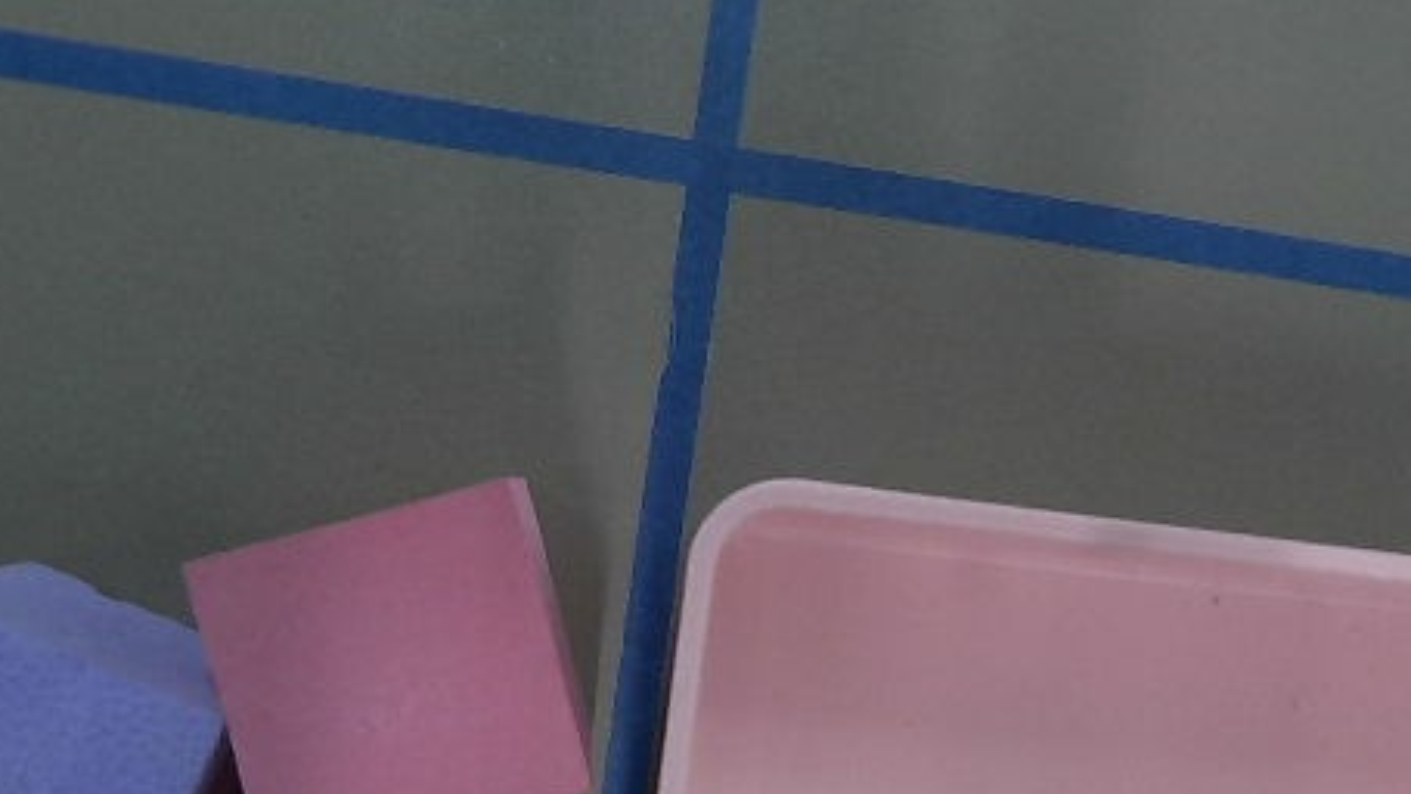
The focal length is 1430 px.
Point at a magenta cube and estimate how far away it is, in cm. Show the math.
Position in the image: (389, 659)
Endpoints: (227, 723), (563, 634)
Size in the image = sqrt((563 - 227)**2 + (723 - 634)**2) = 348 px
Real size ~ 6.2 cm
Depth = focal length * real size / size in the image = 1430 * 6.2 / 348 = 25.5 cm
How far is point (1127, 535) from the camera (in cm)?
22.4
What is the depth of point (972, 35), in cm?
32.0
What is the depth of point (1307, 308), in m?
0.331
